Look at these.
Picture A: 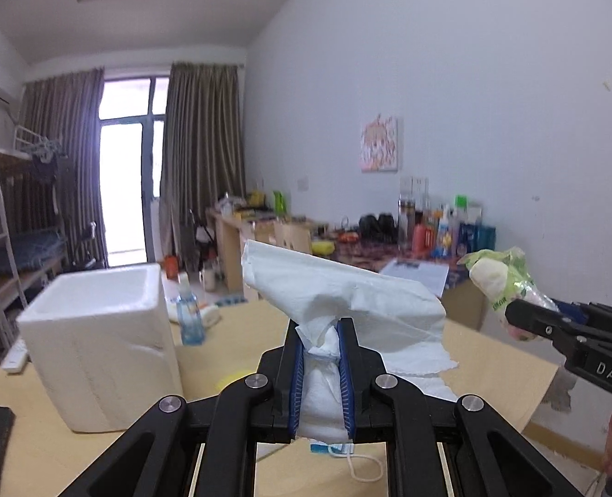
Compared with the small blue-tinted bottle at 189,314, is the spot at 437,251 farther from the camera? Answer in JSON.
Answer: {"result": true}
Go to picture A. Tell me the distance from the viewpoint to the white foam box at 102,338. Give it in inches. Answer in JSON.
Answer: {"result_in": 8.6}
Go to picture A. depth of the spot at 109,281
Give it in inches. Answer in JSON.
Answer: {"result_in": 13.4}
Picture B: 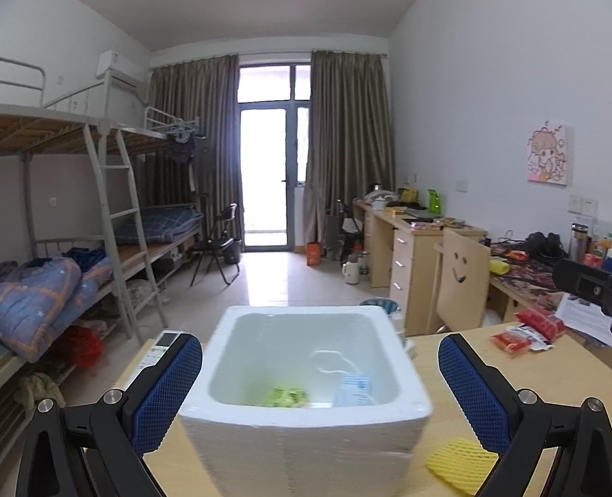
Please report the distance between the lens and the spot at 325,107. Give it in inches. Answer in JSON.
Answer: {"result_in": 129.7}
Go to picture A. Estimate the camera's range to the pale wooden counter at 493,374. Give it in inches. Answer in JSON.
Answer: {"result_in": 13.4}
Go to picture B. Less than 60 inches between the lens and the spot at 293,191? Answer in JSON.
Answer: {"result": false}
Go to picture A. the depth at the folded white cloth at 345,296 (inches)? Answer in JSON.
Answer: {"result_in": 4.8}
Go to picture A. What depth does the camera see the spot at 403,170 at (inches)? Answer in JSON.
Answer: {"result_in": 53.8}
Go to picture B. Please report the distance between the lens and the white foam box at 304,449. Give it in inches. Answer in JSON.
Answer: {"result_in": 6.2}
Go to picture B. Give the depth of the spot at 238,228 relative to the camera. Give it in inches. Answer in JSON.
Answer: {"result_in": 143.6}
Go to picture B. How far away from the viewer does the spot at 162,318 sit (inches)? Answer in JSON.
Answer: {"result_in": 73.8}
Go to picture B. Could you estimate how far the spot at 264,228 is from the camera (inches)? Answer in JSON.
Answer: {"result_in": 150.6}
